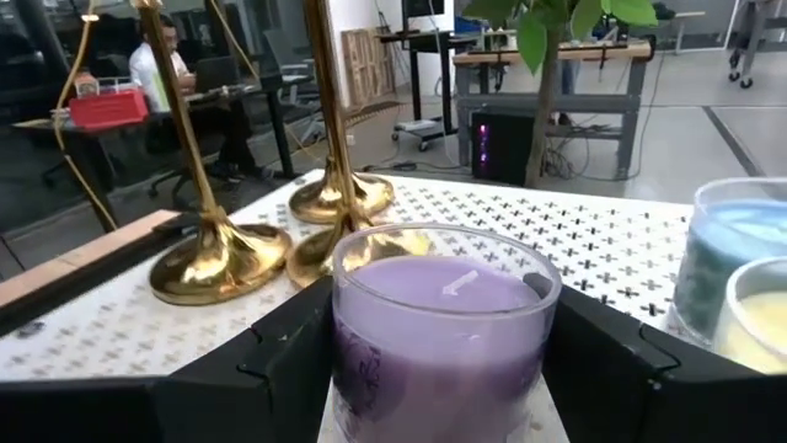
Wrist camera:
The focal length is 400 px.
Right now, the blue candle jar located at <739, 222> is nine centimetres from the gripper tips.
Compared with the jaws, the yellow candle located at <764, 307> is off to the right.
